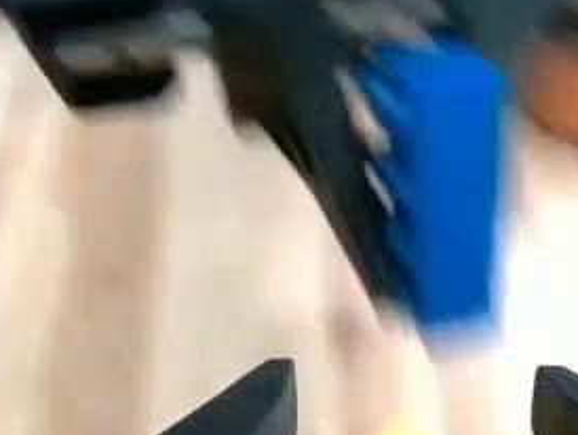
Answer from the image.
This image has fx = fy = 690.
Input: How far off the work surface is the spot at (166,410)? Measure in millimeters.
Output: Its height is 0 millimeters.
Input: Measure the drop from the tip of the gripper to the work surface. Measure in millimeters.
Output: I'd estimate 189 millimeters.
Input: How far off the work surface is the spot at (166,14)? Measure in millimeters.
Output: Its height is 185 millimeters.
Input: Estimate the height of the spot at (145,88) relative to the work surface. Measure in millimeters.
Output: It's 156 millimeters up.
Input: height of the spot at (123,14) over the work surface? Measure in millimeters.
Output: It's 185 millimeters up.
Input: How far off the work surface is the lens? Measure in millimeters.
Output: It's 285 millimeters up.
